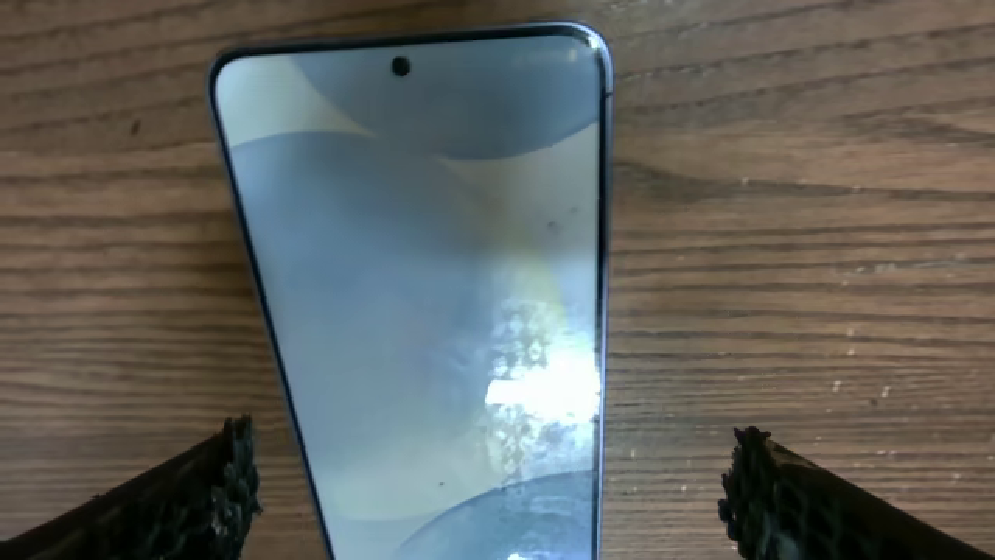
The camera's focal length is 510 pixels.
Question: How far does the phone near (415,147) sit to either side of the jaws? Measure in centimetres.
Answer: left by 1.5 centimetres

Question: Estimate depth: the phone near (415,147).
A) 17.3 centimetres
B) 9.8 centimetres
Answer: B)

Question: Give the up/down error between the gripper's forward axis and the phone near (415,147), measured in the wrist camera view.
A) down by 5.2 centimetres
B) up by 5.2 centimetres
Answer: B)

